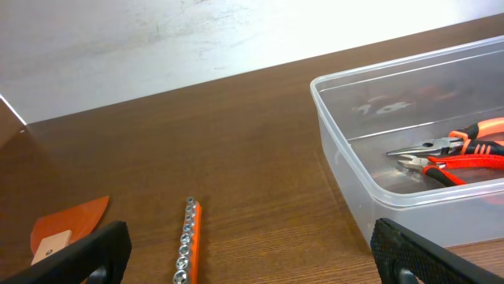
Would a small move of the gripper to the camera's right take it farther from the pliers at (459, 142)? no
Swiping the pliers at (459, 142) away from the gripper: right or left, from the camera's view? right
If the left half of the photo were blacked out, could you still see the part of the container at (392, 103)? yes
